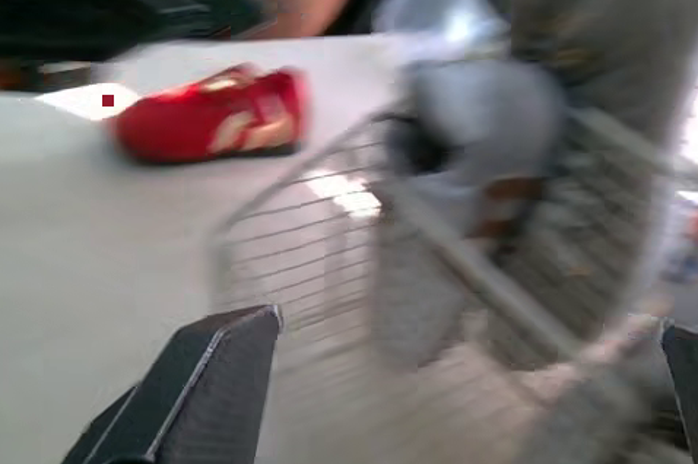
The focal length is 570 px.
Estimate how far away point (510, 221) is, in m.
0.231
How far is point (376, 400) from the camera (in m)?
0.328
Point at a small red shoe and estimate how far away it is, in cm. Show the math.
Pixel: (213, 111)
Edge pixels: (111, 124), (307, 104)
Span in the image = sqrt((307 - 111)^2 + (124 - 104)^2) = 197 px
Actual span ≈ 15.0 cm
Depth = focal length * actual span / span in the image = 570 * 15.0 / 197 = 43.4 cm
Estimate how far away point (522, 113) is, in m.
0.209
